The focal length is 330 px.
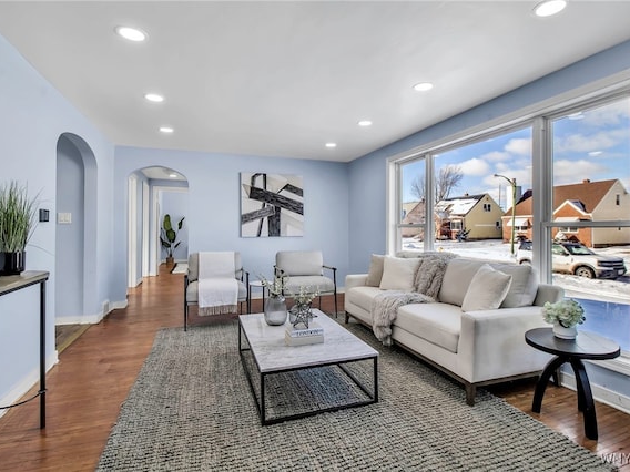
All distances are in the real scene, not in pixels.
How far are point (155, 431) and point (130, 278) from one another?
5188 mm

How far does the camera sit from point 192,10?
186cm

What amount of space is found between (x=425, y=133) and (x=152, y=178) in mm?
6617

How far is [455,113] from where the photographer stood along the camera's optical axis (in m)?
3.54

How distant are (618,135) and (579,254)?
0.88 meters

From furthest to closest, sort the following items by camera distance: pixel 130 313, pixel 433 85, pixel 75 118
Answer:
pixel 130 313 → pixel 75 118 → pixel 433 85

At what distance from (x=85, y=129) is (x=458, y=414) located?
4421 mm

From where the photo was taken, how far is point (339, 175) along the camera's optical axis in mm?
6103

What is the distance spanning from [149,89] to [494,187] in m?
3.37

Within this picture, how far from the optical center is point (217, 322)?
13.5 feet

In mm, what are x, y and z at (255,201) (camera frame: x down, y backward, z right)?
(-580, -5513, -986)

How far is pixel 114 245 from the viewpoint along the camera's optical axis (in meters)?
4.77

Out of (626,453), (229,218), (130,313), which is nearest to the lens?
(626,453)

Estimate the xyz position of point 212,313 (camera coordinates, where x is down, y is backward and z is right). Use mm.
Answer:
(897, -3870, -1197)

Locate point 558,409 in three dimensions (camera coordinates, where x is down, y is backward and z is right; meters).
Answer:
(1.14, -2.21, 1.60)

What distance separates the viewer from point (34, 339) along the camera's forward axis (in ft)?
8.33

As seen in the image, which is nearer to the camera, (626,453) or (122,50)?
(626,453)

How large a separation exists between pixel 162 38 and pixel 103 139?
9.18 ft

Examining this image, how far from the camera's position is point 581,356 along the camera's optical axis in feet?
6.21

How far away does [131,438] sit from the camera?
186 cm

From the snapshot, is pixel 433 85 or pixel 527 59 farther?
pixel 433 85

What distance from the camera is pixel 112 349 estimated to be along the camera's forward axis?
3.22 m

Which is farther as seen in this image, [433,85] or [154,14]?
[433,85]
